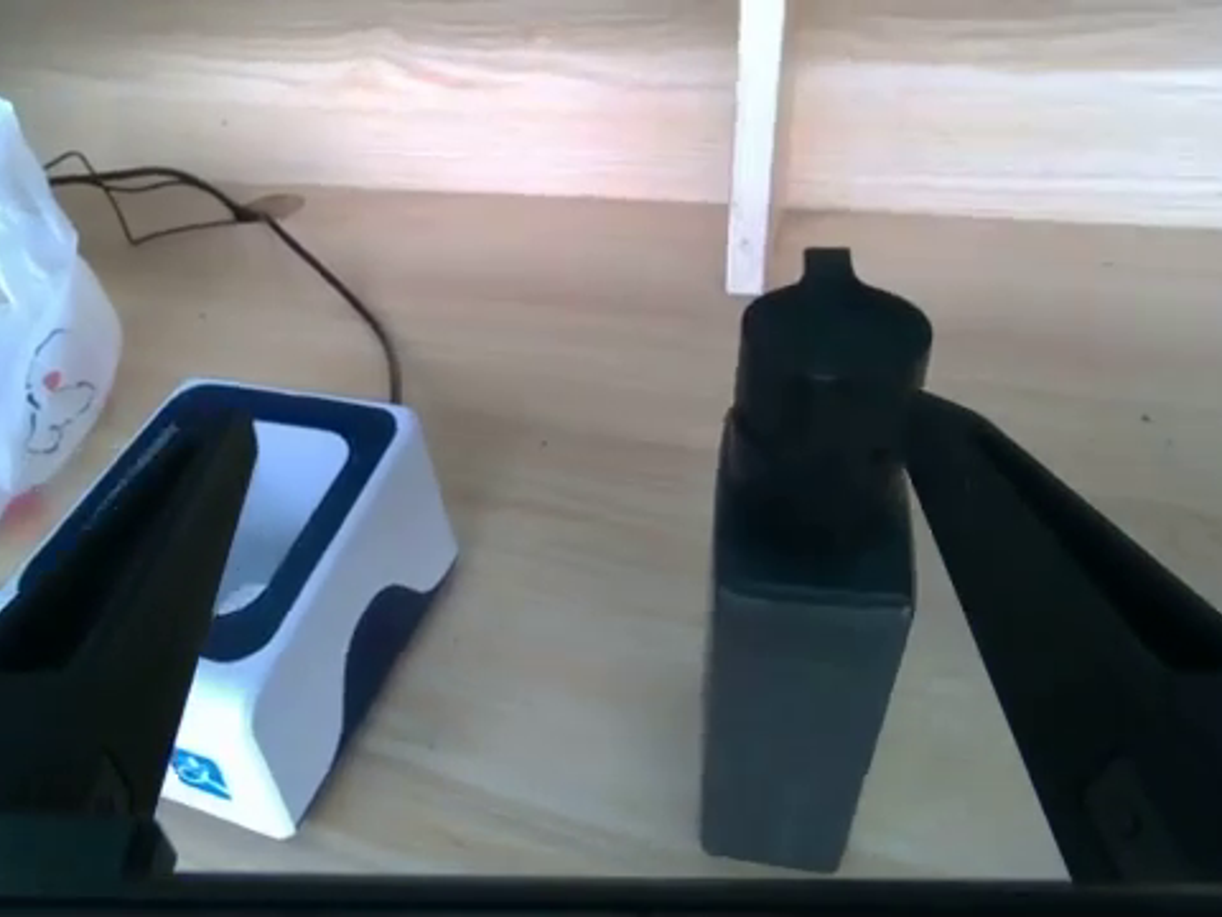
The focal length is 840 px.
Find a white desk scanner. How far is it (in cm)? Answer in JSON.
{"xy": [347, 543], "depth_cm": 22.0}
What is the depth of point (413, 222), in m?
0.52
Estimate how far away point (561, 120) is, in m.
0.49
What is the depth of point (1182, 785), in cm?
6.9
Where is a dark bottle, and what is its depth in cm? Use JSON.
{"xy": [810, 538], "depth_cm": 13.9}
